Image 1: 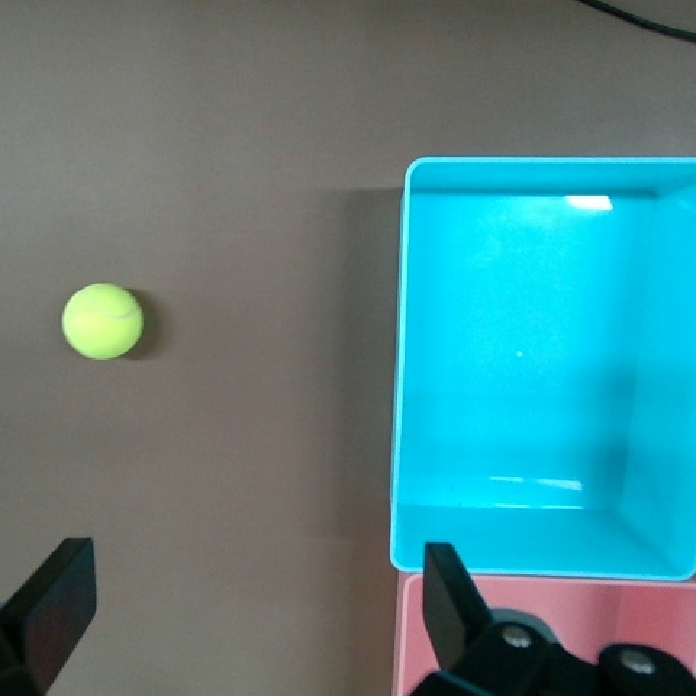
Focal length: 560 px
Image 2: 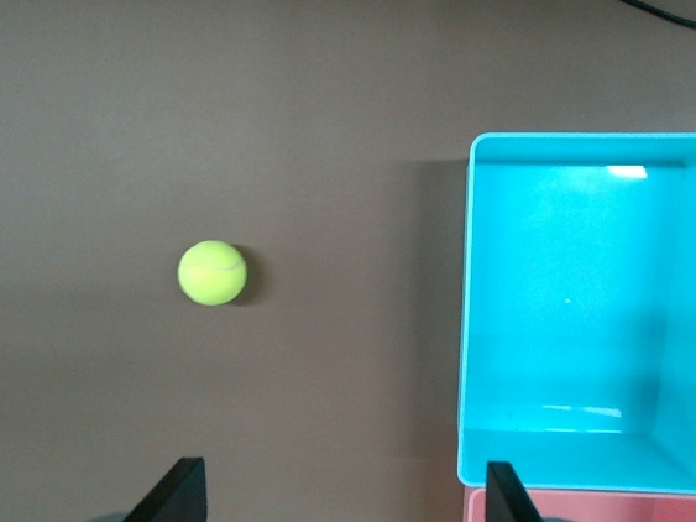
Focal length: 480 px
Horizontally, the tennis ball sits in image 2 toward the left.
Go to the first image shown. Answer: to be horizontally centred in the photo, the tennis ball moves right.
